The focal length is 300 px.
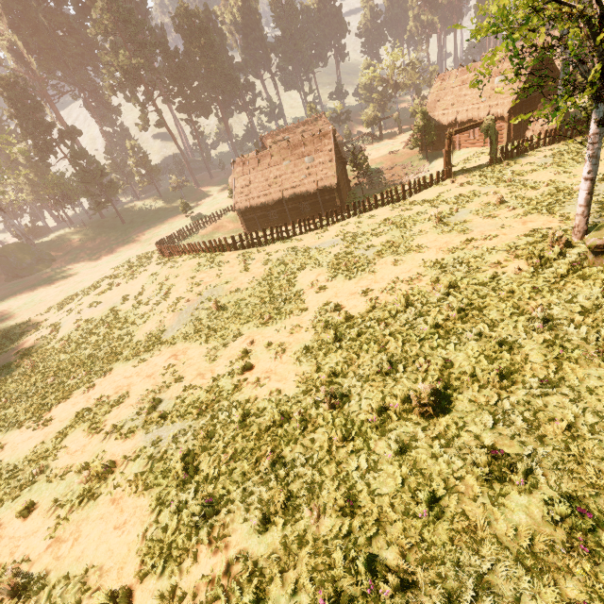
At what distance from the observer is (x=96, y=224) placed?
2330 inches

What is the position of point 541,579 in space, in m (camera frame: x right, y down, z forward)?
(3.16, 3.67, 3.99)

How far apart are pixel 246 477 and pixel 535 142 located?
35.8m

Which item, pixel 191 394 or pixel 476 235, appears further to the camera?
pixel 476 235

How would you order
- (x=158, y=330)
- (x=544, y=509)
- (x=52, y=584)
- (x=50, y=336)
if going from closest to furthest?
(x=544, y=509) < (x=52, y=584) < (x=158, y=330) < (x=50, y=336)

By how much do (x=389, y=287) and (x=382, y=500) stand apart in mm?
10123

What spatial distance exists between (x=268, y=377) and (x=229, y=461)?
12.1 ft

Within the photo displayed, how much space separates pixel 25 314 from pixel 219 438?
33543mm

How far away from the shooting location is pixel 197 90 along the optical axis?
204 ft

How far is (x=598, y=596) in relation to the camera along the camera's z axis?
3596 mm

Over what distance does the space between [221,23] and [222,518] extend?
93799mm

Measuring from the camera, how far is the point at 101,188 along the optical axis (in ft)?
178

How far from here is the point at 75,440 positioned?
12062 millimetres

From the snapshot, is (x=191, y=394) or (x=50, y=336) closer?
(x=191, y=394)

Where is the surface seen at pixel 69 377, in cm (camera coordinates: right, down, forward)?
(-1295, 423, 1681)

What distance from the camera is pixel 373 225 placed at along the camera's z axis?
863 inches

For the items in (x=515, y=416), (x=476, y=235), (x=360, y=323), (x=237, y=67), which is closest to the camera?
(x=515, y=416)

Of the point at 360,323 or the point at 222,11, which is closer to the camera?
the point at 360,323

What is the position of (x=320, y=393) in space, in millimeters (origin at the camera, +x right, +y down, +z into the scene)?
(594, 2940, 9750)

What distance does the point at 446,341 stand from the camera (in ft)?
30.4

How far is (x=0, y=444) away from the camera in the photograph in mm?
13422

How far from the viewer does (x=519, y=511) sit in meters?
4.76

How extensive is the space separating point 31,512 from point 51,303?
29.2 m
